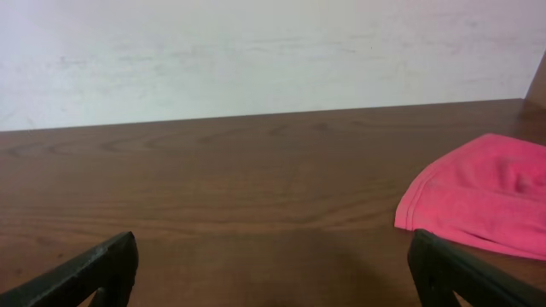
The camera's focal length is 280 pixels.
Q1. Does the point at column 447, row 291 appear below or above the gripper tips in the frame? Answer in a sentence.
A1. The point at column 447, row 291 appears below the gripper tips in the frame.

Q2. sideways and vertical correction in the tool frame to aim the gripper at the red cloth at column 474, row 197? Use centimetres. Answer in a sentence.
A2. It's 25.1cm right and 12.0cm down in the gripper's frame.

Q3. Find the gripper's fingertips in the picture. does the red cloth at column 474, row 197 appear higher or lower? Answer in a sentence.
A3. In the picture, the red cloth at column 474, row 197 appears higher than the gripper's fingertips.

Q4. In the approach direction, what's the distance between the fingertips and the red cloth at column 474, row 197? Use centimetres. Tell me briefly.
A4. 21.5cm or so.

